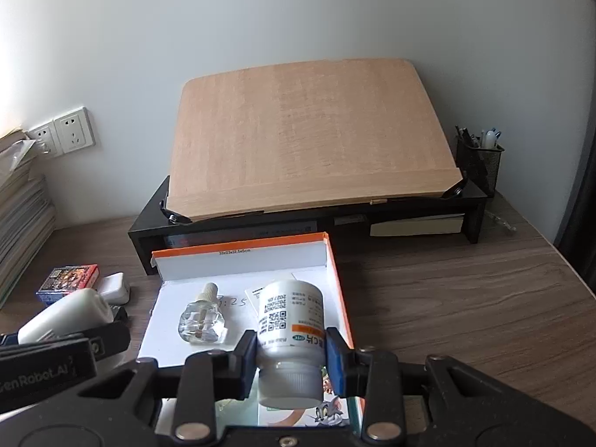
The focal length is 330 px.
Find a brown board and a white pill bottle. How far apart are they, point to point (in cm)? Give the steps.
Brown board: pixel (343, 132), depth ≈ 41.4 cm
White pill bottle: pixel (290, 327), depth ≈ 12.5 cm
Offset in the image plane ≈ 21.0 cm
Depth offset = 41.4 - 12.5 = 28.9 cm
Distance = √(offset in the image plane² + depth offset²) = √(21.0² + 28.9²) = 35.7 cm
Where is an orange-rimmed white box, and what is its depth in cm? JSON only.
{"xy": [248, 264], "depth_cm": 41.0}
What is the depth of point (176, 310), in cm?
37.7
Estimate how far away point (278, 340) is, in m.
0.123
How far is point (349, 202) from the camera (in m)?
0.371
